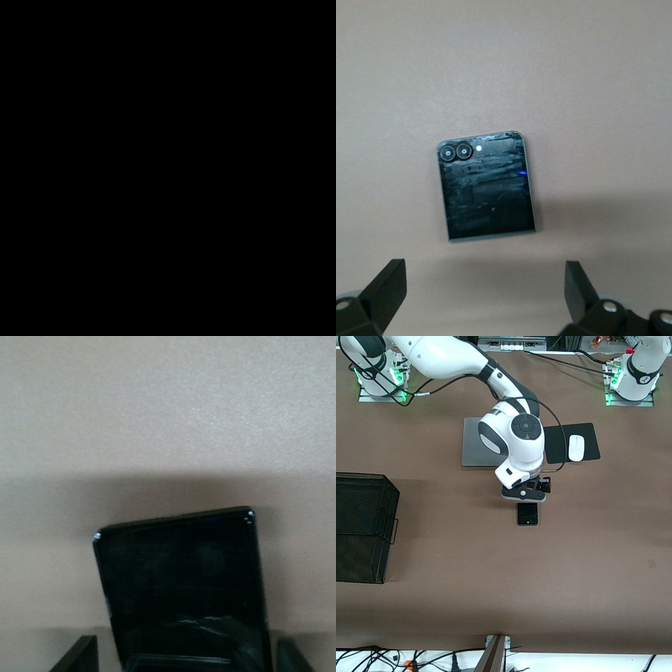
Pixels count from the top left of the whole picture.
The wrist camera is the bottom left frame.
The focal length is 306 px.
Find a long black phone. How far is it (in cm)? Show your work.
Position in the image: (185, 604)
Edge pixels: (112, 627), (265, 609)
Size in pixels = √((265 - 112)² + (627 - 609)²) = 154 px
Physical size ≈ 6.9 cm
Depth = focal length × physical size / size in pixels = 306 × 6.9 / 154 = 13.7 cm
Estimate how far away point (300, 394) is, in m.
0.12
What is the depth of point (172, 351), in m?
0.12
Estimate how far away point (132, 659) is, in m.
0.14
